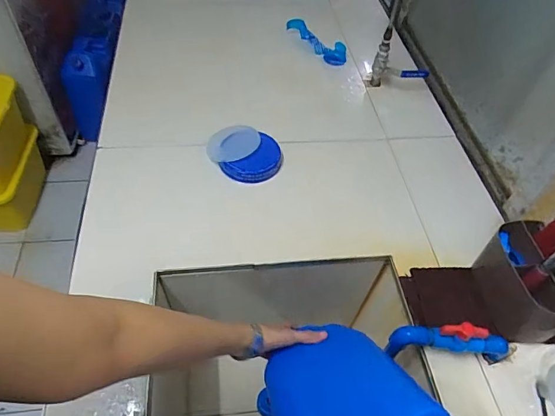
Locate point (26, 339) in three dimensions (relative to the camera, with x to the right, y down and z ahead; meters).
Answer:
(-0.187, 0.098, 0.313)

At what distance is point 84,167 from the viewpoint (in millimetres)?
1903

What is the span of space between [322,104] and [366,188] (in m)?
0.40

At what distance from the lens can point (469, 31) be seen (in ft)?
4.45

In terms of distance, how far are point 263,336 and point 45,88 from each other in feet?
5.14

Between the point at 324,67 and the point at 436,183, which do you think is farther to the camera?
the point at 324,67

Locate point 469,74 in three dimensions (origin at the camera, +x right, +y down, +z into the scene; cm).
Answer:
(44.9, -31.3, 98.2)

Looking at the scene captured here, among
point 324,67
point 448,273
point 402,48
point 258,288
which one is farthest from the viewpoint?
point 324,67

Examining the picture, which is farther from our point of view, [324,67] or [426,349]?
[324,67]

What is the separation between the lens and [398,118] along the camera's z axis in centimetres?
99.9

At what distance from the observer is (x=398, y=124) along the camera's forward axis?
99.2cm

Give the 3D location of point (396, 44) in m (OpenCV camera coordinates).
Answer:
(0.271, -0.375, 0.959)

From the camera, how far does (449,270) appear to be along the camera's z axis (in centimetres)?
71.1

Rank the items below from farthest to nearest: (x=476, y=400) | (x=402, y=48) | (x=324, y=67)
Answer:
(x=324, y=67)
(x=402, y=48)
(x=476, y=400)

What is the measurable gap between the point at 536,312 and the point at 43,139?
189.4cm

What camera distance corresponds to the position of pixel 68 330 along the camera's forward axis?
34.4cm

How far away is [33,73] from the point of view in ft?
5.27

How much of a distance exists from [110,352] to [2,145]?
133.0cm

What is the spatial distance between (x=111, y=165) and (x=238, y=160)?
265 millimetres

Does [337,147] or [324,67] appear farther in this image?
[324,67]

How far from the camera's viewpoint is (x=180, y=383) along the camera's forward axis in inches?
36.20

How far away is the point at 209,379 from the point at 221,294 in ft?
0.71

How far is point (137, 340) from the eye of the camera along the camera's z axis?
1.352 ft
